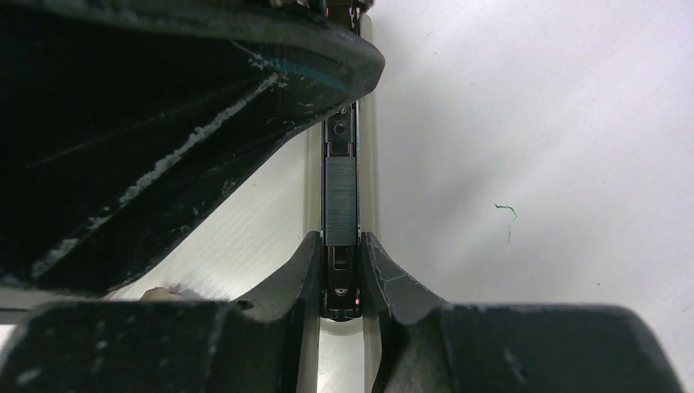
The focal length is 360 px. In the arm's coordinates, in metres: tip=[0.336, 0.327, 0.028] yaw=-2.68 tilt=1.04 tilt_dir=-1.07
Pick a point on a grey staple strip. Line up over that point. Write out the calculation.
Grey staple strip: at (340, 165)
Spot straight below the gripper: (341, 237)
Offset right in the image ≈ 0.001 m
Offset up in the image ≈ 0.026 m
Image right, in the arm's axes = (cos(yaw), sin(yaw)) = (cos(-2.68), sin(-2.68)) = (-0.895, -0.445)
Image up, in the arm's axes = (-sin(yaw), cos(yaw)) = (0.445, -0.895)
Move = offset right × image right + offset up × image up = 0.001 × (-0.895, -0.445) + 0.026 × (0.445, -0.895) = (0.011, -0.024) m
Target = tip + move = (0.336, 0.327) + (0.011, -0.024) = (0.347, 0.303) m
Distance to move = √(0.011² + (-0.024)²) = 0.026 m
Lined up before moving (within 0.02 m)? 0.026 ≥ 0.02, so no
